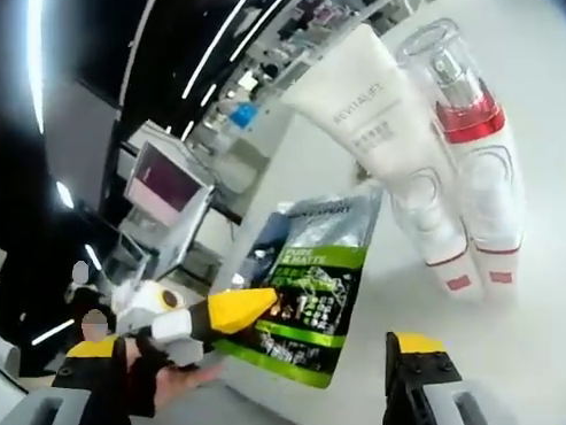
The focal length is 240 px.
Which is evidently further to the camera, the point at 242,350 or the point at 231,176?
the point at 231,176

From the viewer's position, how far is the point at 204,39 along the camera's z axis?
3.425 metres

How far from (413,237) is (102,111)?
638 millimetres

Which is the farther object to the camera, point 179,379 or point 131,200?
point 131,200

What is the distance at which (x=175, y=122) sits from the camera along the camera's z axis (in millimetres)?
4672

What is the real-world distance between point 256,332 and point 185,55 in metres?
4.684

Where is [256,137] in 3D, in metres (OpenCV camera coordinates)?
(-0.308, -0.928, 2.888)

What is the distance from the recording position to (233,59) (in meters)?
4.328

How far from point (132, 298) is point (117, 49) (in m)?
3.319

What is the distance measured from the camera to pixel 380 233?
0.884ft

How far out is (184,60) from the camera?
3522 mm

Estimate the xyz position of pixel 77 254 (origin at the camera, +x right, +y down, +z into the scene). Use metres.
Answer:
(-3.293, 0.617, 2.859)

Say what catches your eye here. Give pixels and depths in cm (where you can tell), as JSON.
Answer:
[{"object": "white pump bottle", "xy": [488, 185]}, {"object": "white tube", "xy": [379, 115], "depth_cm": 10.8}]

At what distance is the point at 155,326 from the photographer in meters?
0.154

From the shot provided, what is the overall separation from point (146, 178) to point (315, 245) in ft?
2.335

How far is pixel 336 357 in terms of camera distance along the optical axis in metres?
0.113

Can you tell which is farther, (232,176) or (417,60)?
(232,176)

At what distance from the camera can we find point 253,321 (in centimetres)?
16.1
